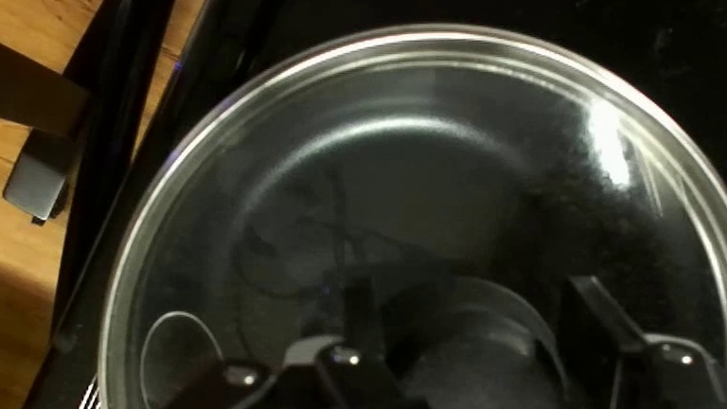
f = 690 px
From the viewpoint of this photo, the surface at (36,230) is 1165 millimetres away.
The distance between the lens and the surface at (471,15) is 300 millimetres.
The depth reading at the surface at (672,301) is 202 millimetres.
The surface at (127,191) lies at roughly 286 millimetres from the camera.
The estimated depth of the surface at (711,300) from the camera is 196 millimetres.
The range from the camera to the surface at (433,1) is 299 millimetres.
